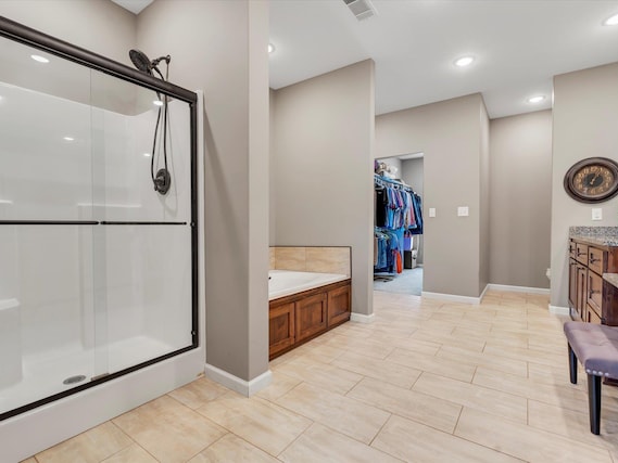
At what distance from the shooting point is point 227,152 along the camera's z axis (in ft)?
6.33

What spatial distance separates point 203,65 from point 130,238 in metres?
1.26

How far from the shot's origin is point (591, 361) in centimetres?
139

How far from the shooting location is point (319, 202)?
3481 mm

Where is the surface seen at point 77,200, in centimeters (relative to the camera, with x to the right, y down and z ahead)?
(-163, -22, 218)

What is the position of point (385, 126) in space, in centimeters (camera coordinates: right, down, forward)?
(121, -167, 486)

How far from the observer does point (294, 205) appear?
368 cm

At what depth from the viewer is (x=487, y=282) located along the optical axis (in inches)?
189

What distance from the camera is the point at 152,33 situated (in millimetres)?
2501

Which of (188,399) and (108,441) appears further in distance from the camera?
(188,399)

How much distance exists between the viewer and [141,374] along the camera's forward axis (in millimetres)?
1756

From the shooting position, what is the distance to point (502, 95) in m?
4.08

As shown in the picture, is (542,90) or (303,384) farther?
(542,90)

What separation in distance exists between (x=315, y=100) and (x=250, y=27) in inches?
71.1

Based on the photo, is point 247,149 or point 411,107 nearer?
point 247,149

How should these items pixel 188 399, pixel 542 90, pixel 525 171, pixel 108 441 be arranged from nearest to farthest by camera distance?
pixel 108 441, pixel 188 399, pixel 542 90, pixel 525 171

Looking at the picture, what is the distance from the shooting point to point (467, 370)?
2.14 m

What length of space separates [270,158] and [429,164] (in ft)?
7.46

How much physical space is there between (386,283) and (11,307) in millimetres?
4901

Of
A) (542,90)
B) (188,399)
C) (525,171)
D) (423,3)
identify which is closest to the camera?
(188,399)

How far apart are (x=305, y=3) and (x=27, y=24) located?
1951mm

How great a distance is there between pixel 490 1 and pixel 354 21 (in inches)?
41.4

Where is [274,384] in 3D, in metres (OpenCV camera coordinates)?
(-0.22, 0.98, 1.97)
